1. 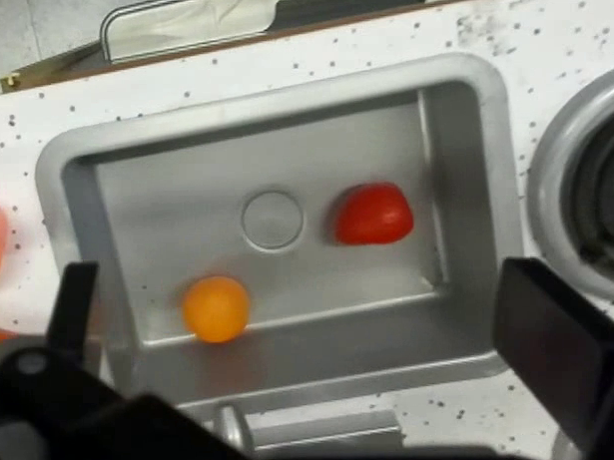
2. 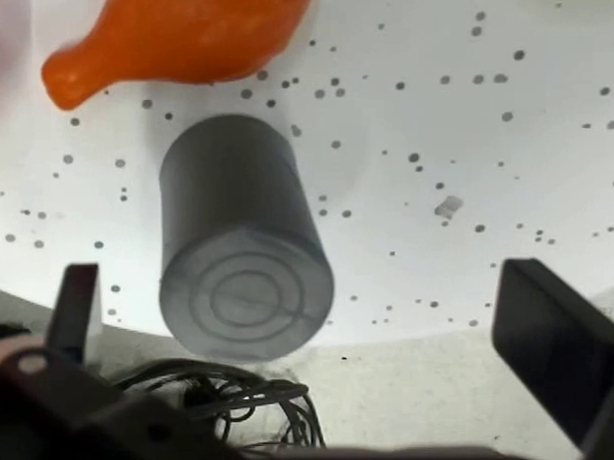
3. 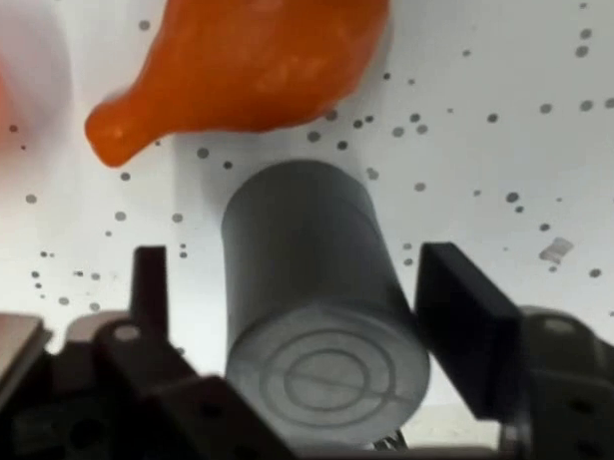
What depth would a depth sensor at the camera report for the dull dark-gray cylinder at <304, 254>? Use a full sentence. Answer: The image puts the dull dark-gray cylinder at <304, 254> at a depth of 16.3 cm.
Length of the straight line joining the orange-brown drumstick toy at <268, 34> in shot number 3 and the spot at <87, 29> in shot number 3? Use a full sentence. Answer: Going straight from the orange-brown drumstick toy at <268, 34> in shot number 3 to the spot at <87, 29> in shot number 3 covers 5.1 cm.
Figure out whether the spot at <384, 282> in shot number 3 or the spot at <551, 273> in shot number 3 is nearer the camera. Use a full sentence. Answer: Of the spot at <551, 273> in shot number 3 and the spot at <384, 282> in shot number 3, the lower depth value goes to the spot at <384, 282> in shot number 3.
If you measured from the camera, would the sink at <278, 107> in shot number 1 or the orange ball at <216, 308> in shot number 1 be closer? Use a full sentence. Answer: Between the sink at <278, 107> in shot number 1 and the orange ball at <216, 308> in shot number 1, the one that comes first in depth is the sink.
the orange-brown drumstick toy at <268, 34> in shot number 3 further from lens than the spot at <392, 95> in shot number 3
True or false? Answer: false
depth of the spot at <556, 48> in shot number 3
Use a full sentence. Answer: The spot at <556, 48> in shot number 3 is at a depth of 19.0 cm.
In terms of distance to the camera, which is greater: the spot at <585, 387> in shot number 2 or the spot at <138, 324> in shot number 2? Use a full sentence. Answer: Given the spot at <585, 387> in shot number 2 and the spot at <138, 324> in shot number 2, the farther one from the lens is the spot at <138, 324> in shot number 2.
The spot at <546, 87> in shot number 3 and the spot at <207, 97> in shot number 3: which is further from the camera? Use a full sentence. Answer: Of the spot at <546, 87> in shot number 3 and the spot at <207, 97> in shot number 3, the more distant from the viewpoint is the spot at <546, 87> in shot number 3.
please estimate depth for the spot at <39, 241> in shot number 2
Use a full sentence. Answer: The distance from the camera to the spot at <39, 241> in shot number 2 comes out to 23.4 cm.
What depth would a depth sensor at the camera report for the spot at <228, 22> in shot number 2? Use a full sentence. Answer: The spot at <228, 22> in shot number 2 has a depth from the camera of 17.3 cm.
